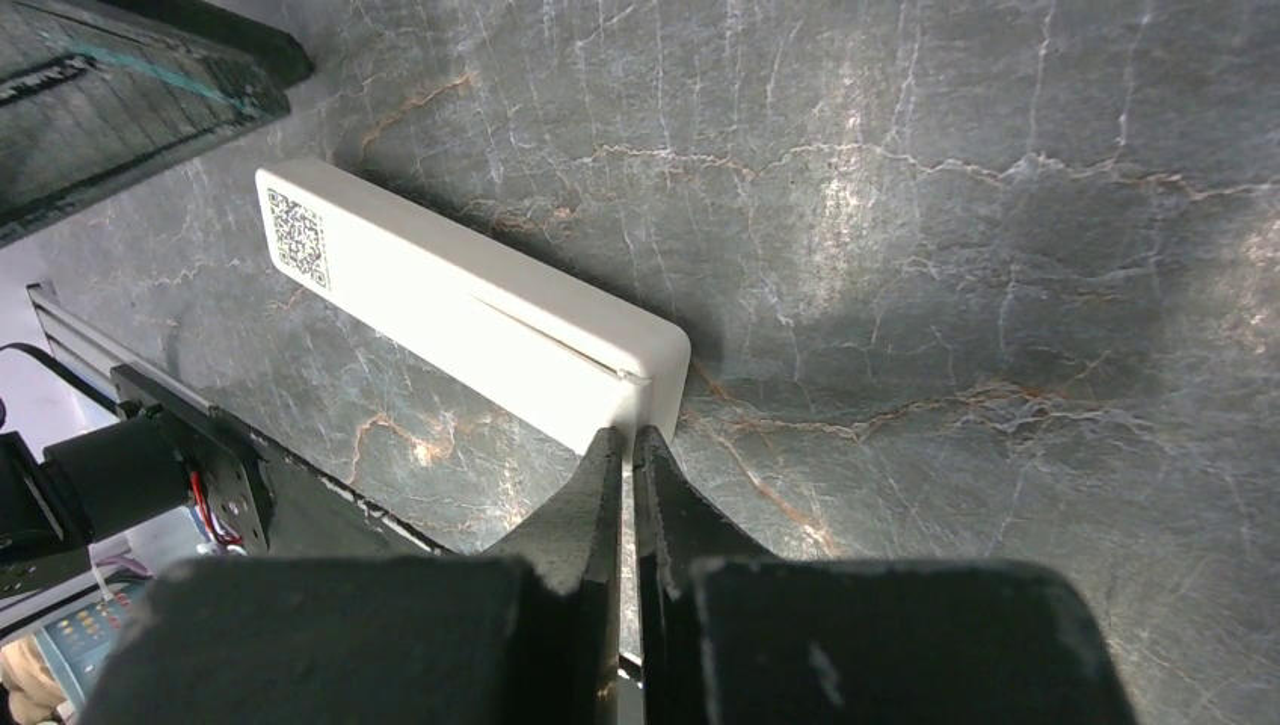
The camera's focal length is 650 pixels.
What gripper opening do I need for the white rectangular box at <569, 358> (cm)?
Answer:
3.8 cm.
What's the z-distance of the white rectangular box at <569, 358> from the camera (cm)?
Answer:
14.5 cm.
